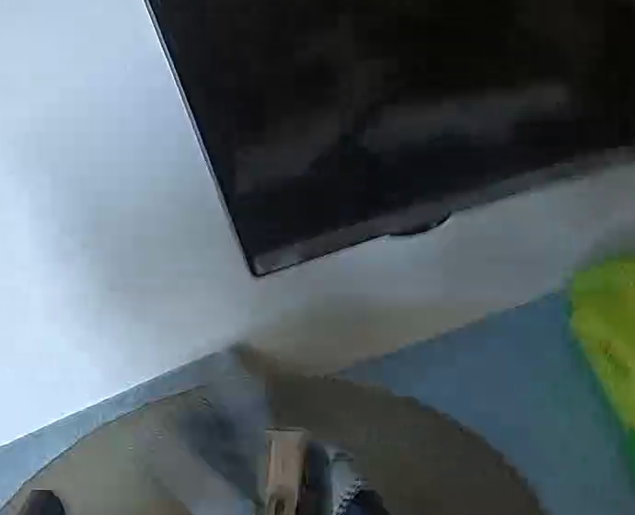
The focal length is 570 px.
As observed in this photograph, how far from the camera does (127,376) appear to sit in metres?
0.328

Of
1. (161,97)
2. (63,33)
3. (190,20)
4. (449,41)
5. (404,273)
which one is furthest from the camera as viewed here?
(404,273)

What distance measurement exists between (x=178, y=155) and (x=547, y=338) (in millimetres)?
250

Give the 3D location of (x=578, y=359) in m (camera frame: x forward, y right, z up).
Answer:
(0.328, 0.167, -0.056)

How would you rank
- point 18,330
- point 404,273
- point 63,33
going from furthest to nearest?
1. point 404,273
2. point 18,330
3. point 63,33

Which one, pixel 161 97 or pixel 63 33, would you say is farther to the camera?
pixel 161 97

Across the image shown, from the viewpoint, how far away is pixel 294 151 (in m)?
0.184

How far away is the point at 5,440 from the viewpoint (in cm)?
32.7

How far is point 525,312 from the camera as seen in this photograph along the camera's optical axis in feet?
1.221

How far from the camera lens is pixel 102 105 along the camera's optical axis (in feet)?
0.823

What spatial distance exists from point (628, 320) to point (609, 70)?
14.3 centimetres

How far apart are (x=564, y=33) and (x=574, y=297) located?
0.181m

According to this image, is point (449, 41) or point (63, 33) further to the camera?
point (63, 33)

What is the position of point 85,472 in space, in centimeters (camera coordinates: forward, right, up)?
(24.5, -11.2, -10.4)

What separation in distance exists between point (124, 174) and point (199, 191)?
0.039 m

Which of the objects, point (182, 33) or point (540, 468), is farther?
point (540, 468)

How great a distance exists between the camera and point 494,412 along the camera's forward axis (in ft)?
1.016

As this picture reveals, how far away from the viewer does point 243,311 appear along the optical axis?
32.8 centimetres

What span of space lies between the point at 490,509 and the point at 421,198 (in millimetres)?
117

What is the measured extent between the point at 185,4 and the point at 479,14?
9.5 centimetres

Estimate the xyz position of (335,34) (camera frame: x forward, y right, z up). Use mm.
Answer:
(169, 8, 70)

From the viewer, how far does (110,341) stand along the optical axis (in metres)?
0.314

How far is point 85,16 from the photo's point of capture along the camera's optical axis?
22.8 centimetres
